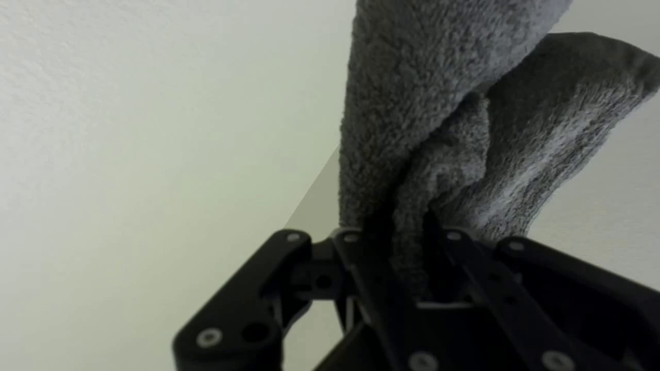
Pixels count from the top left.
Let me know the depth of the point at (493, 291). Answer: ~0.093 meters
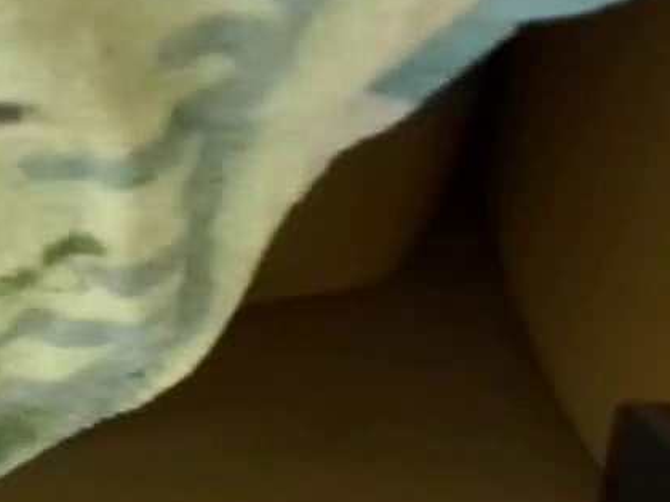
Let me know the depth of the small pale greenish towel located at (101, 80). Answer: ~0.191 meters
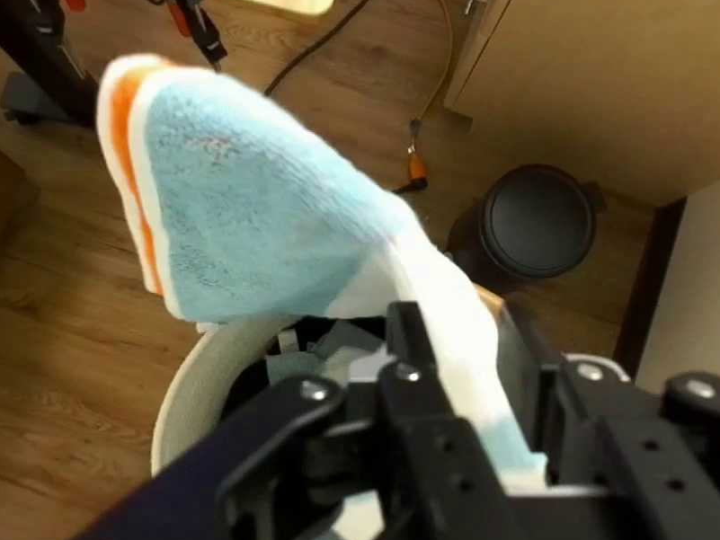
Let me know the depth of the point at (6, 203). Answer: ~1.242 meters
